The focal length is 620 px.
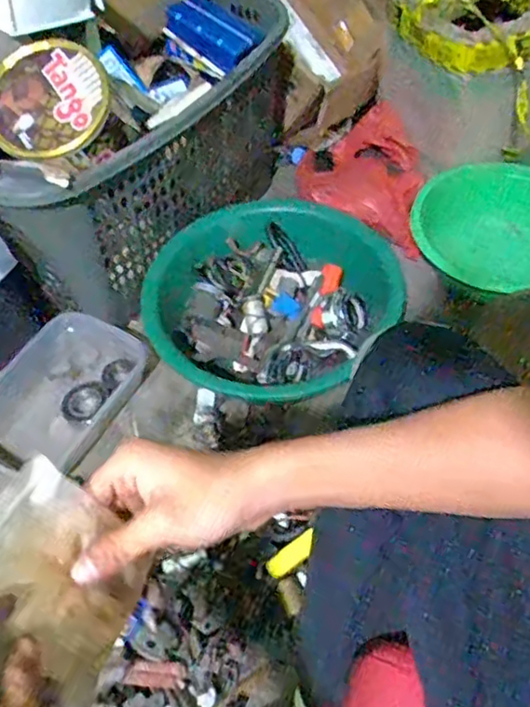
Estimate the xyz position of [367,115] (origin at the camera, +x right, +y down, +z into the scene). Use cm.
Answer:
(18.5, -42.9, 108.9)

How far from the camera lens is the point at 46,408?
96.0 cm

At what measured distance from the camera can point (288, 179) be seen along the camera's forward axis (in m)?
1.19

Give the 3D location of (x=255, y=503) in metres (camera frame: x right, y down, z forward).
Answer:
(-0.005, 0.089, 0.385)

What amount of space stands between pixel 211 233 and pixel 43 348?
12.13 inches

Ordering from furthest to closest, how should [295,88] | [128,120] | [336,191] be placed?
[336,191]
[295,88]
[128,120]

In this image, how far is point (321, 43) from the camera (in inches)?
47.75

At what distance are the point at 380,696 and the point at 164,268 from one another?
61.9 centimetres

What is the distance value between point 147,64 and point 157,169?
0.23 metres

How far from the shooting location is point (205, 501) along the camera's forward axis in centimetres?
37.0

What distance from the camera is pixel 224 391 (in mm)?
795

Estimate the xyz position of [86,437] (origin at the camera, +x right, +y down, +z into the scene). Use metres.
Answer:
(-0.254, 0.116, 0.906)

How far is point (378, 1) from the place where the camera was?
114.2 cm

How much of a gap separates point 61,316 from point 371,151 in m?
0.63

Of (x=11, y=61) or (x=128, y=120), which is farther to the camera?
(x=128, y=120)

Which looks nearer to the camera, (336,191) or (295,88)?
(295,88)

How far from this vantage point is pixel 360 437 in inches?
15.98

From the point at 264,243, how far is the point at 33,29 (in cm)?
42.8

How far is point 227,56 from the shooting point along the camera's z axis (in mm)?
888

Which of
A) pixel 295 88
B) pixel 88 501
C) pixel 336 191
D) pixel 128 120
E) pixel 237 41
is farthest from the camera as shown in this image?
pixel 336 191

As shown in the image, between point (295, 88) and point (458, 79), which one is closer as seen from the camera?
point (458, 79)

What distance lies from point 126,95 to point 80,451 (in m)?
0.50

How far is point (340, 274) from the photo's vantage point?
0.92m
